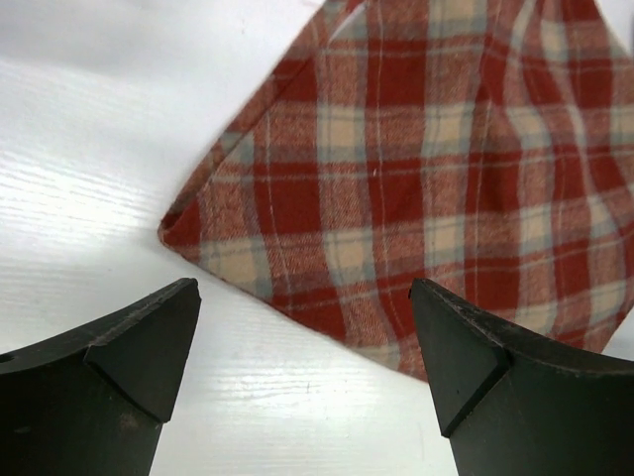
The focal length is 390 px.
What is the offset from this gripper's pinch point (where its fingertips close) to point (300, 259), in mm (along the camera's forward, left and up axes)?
(122, 8, 5)

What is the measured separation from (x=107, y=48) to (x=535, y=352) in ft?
0.861

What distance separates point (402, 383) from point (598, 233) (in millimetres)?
249

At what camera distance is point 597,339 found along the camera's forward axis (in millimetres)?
402

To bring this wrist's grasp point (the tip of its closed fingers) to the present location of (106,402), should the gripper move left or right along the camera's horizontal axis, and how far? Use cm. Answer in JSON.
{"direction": "left", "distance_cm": 4.2}

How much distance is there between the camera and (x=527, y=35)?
1.183ft

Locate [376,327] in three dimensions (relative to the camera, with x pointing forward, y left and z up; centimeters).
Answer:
(29.9, -4.4, -6.5)

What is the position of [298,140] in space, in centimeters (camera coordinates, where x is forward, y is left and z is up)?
(27.5, 1.5, 7.3)

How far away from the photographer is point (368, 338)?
0.296 meters

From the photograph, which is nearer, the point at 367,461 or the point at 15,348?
the point at 15,348

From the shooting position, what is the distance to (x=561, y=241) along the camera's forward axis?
14.21 inches

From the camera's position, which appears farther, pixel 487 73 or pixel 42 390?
pixel 487 73

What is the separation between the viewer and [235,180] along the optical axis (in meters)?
0.251

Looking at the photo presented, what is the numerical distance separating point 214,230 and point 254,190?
0.038 m

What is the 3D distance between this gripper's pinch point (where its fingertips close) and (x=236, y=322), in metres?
0.125

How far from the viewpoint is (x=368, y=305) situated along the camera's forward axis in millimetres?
296

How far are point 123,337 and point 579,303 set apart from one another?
1.361 ft

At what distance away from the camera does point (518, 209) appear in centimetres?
34.1

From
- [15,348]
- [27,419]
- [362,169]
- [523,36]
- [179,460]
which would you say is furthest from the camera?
[523,36]

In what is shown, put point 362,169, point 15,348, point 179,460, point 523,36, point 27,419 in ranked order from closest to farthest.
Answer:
point 27,419
point 15,348
point 179,460
point 362,169
point 523,36

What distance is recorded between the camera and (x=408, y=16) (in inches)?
11.91

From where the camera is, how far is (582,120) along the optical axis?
40.1 centimetres

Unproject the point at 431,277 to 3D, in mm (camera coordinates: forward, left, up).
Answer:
(327, -94, -28)

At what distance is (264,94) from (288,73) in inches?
0.97

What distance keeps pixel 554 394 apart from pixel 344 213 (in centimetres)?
23.6

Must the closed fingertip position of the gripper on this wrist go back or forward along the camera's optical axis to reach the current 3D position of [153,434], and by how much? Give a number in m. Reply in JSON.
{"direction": "back", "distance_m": 0.040}

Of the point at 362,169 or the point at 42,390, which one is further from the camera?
the point at 362,169
